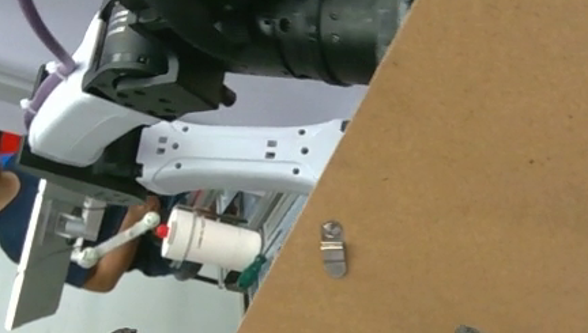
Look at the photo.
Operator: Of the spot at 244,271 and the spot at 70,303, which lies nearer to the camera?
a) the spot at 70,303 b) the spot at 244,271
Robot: b)
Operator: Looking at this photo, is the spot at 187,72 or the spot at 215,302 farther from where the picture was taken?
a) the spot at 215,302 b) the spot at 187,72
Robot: a)
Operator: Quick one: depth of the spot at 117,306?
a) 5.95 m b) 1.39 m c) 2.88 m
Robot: c)
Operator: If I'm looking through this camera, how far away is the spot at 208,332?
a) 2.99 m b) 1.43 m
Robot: a)
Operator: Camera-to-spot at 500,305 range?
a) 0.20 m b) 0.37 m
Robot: a)
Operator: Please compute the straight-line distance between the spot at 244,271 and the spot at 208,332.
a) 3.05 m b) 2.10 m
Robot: b)
